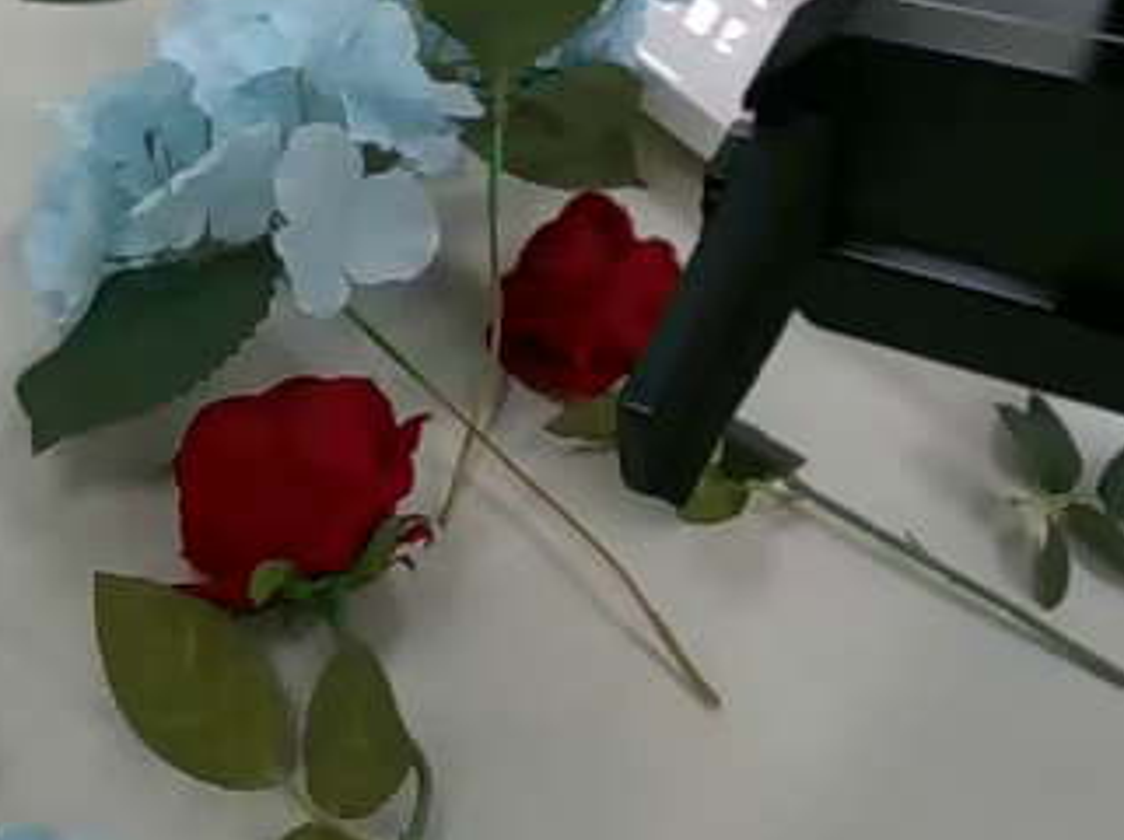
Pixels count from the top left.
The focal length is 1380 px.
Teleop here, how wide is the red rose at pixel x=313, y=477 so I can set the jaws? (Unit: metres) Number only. 0.071
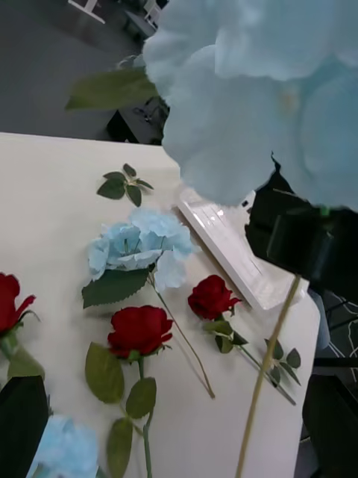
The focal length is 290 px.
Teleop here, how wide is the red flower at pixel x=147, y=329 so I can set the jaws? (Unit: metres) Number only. 0.078
